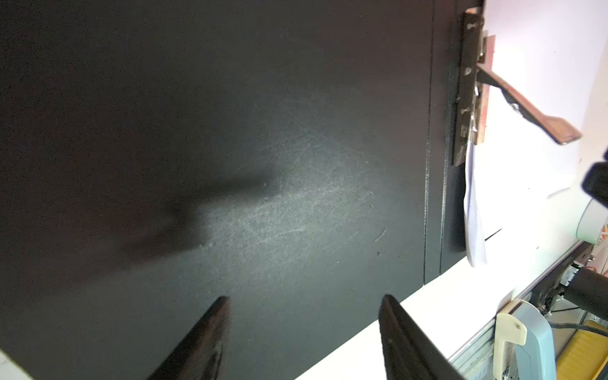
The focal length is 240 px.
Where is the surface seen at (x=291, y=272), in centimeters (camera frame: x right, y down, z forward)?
(-0.8, 4.7, 14.5)

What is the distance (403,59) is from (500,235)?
248mm

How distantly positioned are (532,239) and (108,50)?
1.506 ft

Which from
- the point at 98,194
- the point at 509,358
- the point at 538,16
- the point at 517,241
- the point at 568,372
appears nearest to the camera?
the point at 98,194

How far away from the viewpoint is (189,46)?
0.09 metres

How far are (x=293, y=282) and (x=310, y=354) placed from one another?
0.07 meters

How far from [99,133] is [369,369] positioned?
0.27 m

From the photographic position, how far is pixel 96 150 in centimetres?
8.4

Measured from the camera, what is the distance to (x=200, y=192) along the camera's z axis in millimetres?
105

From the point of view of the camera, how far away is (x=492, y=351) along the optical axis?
1.260 feet

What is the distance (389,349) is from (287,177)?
0.262 feet

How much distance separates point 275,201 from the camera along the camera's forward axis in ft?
0.41

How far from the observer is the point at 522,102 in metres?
0.13

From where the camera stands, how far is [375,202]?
159mm

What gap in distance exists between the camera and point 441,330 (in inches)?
10.90

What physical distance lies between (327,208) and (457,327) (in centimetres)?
27.5

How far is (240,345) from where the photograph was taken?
0.14 metres

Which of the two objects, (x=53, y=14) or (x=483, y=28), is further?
(x=483, y=28)

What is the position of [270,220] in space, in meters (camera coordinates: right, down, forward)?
(-0.018, 0.015, 0.127)

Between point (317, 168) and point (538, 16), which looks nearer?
point (317, 168)

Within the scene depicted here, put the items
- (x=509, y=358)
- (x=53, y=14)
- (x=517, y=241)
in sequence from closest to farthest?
(x=53, y=14) → (x=517, y=241) → (x=509, y=358)

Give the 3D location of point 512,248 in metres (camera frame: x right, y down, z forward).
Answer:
(0.261, 0.068, 0.299)

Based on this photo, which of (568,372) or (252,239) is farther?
(568,372)
